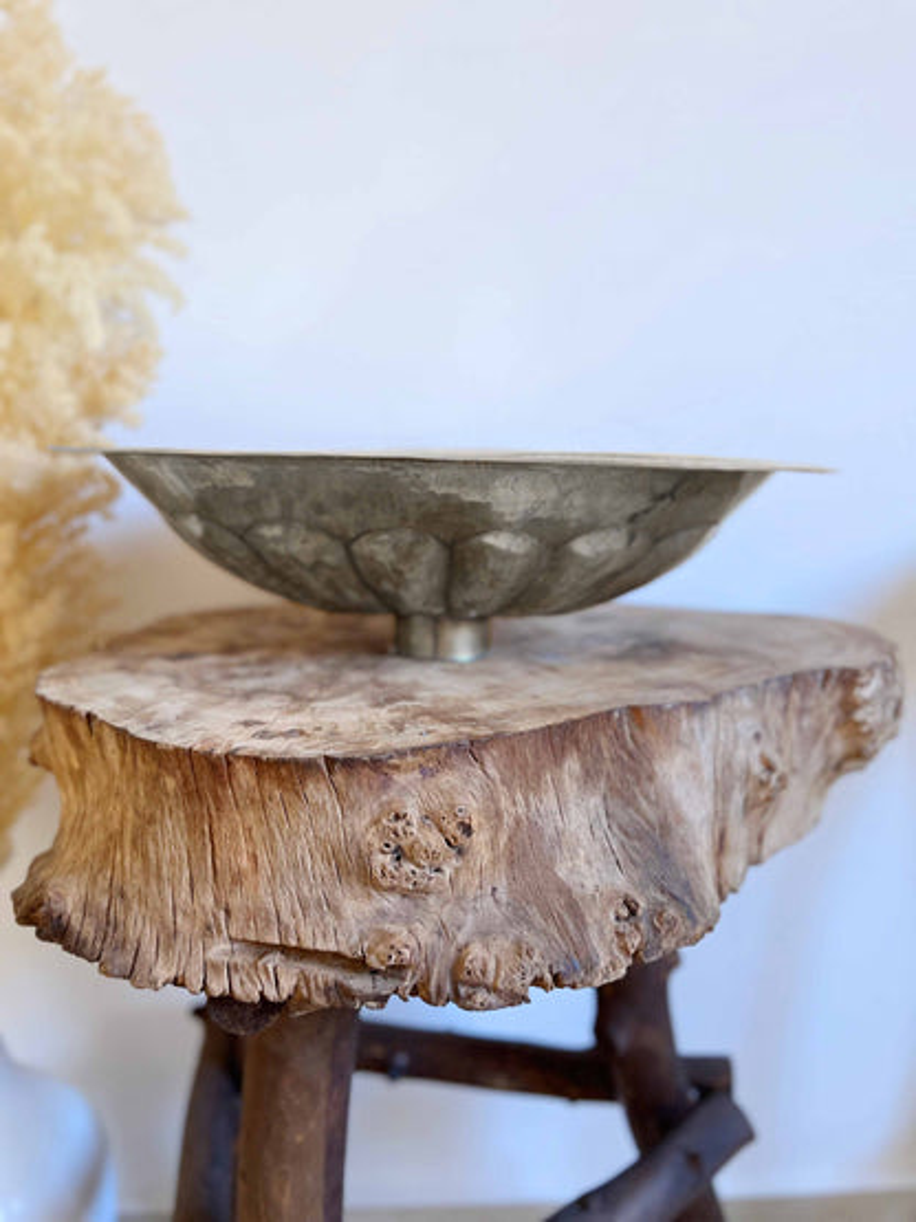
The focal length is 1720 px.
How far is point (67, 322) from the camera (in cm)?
111.3
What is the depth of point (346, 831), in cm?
80.4
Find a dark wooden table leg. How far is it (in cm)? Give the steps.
Pixel: (296, 1119)
Endpoints: (280, 1220), (313, 1013)
Size in the image = √((313 - 280)² + (1220 - 1013)²) = 210 px
Physical size ≈ 11.1 cm
Distance = focal length × physical size / size in the image = 1720 × 11.1 / 210 = 90.9 cm
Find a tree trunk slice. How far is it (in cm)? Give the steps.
Pixel: (432, 798)
Endpoints: (36, 864), (895, 725)
Size in the image = √((895 - 36)² + (864 - 725)²) = 870 px
Physical size ≈ 42.8 cm
Distance = focal length × physical size / size in the image = 1720 × 42.8 / 870 = 84.6 cm
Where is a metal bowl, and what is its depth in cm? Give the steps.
Pixel: (441, 529)
Endpoints: (164, 516), (712, 529)
Size in the image = √((712 - 164)² + (529 - 516)²) = 548 px
Physical size ≈ 29.7 cm
Distance = focal length × physical size / size in the image = 1720 × 29.7 / 548 = 93.2 cm
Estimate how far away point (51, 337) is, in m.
1.118
